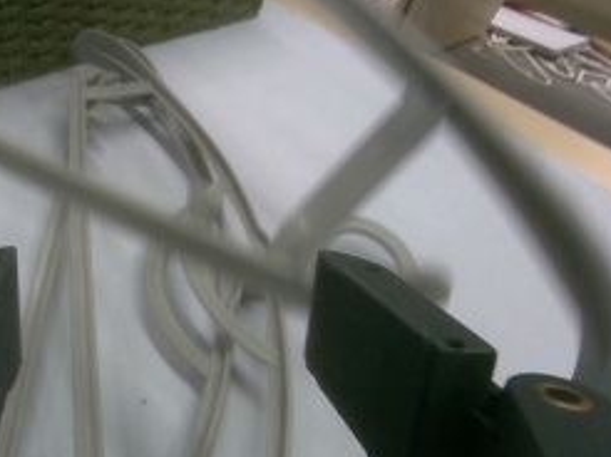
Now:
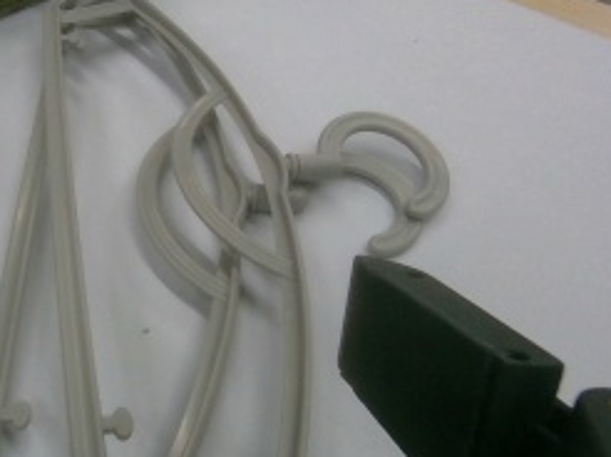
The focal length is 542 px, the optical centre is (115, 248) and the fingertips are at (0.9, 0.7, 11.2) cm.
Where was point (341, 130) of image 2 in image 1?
[331, 229]
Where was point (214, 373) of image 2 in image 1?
[205, 447]
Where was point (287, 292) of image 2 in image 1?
[273, 379]
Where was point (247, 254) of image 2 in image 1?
[239, 341]
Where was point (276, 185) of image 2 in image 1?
[269, 276]
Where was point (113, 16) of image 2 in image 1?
[132, 95]
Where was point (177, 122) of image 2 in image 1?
[184, 202]
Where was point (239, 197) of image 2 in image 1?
[235, 286]
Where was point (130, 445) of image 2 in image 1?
out of view
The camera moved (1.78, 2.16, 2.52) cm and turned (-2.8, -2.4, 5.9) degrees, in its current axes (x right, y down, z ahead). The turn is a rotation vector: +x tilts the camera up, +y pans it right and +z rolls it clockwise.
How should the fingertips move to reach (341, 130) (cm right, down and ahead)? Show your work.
In image 1: (331, 229)
Lens distortion: small
Without the rotation = (331, 229) rotated by (2.8, 2.4, -5.9) degrees = (354, 178)
Parallax in y = 178 - 130 = 48 px
Pixels from centre = 178 - 248 = -70 px
Depth = (focal length · move down - pixels from centre · move ahead) / parallax = (542 · 2.16 - (-70) · 2.52) / 48 = (1170.72 - (-176.4)) / 48 = 1347.12 / 48 = 28.1 cm
Right of the camera = (x - centre x) · depth / focal length = (341 - 115) · 28.1 / 542 = 11.7 cm
Down from the camera = (y - centre y) · depth / focal length = (130 - 248) · 28.1 / 542 = -6.1 cm
From the fingertips = (right, down, depth) - fingertips = (11.7, -6.1, 28.1) - (0.9, 0.7, 11.2) = (10.8, -6.8, 16.9) cm
Would the fingertips close on that exact spot? no
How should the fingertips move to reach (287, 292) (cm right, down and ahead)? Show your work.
In image 1: (273, 379)
Lens distortion: small
Without the rotation = (273, 379) rotated by (2.8, 2.4, -5.9) degrees = (308, 335)
Parallax in y = 335 - 292 = 43 px
Pixels from centre = 335 - 248 = 87 px
Depth = (focal length · move down - pixels from centre · move ahead) / parallax = (542 · 2.16 - 87 · 2.52) / 43 = (1170.72 - 219.24) / 43 = 951.48 / 43 = 22.1 cm
Right of the camera = (x - centre x) · depth / focal length = (287 - 115) · 22.1 / 542 = 7.0 cm
Down from the camera = (y - centre y) · depth / focal length = (292 - 248) · 22.1 / 542 = 1.8 cm
From the fingertips = (right, down, depth) - fingertips = (7.0, 1.8, 22.1) - (0.9, 0.7, 11.2) = (6.1, 1.1, 10.9) cm
Would the fingertips close on that exact spot? no
